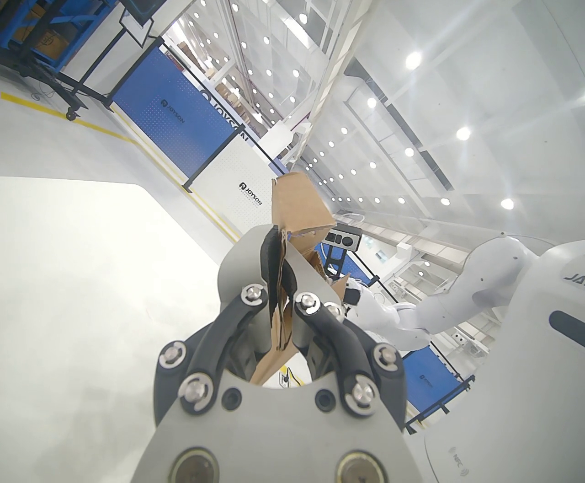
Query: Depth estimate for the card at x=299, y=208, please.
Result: 0.13 m
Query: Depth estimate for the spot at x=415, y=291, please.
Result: 5.55 m
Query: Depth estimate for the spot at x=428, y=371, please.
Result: 3.27 m
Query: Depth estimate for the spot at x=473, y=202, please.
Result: 4.35 m
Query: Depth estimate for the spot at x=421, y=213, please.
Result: 5.90 m
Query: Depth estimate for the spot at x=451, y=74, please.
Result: 2.86 m
